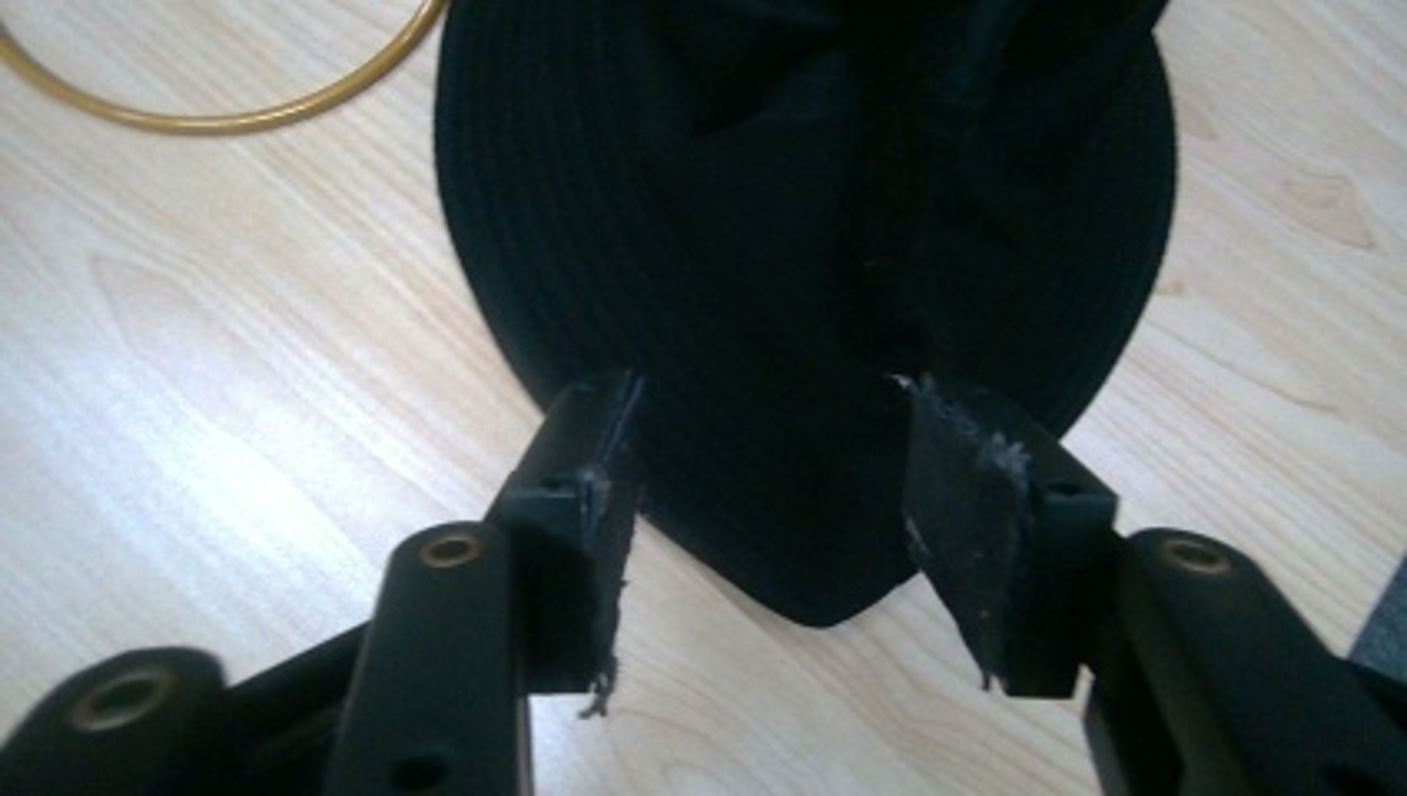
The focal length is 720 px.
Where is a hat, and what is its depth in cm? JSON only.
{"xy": [798, 200], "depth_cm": 20.9}
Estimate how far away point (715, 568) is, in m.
0.206
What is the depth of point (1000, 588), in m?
0.077
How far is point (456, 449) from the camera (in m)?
0.216
